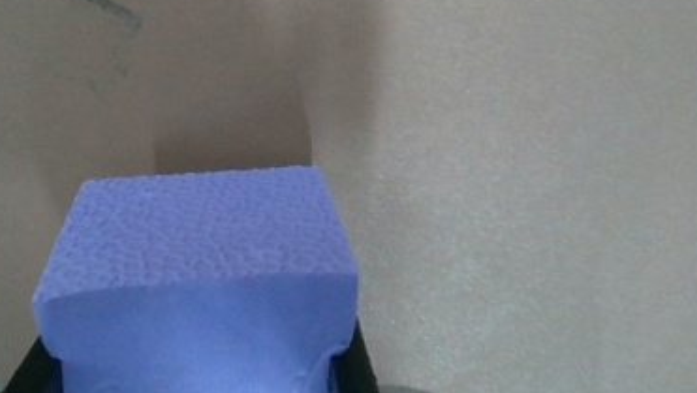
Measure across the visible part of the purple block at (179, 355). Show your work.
Real span ≈ 5.0 cm
Edge pixels: (57, 355), (331, 355)
Span in the image = 331 - 57 = 274 px
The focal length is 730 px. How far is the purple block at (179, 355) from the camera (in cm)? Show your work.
Distance from the camera = focal length · real span / span in the image = 730 · 5.0 / 274 = 13.3 cm
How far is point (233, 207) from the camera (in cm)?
15.3
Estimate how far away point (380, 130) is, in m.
0.191
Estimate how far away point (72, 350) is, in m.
0.132
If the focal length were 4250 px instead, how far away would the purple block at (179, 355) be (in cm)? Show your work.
Distance from the camera = focal length · real span / span in the image = 4250 · 5.0 / 274 = 77.6 cm
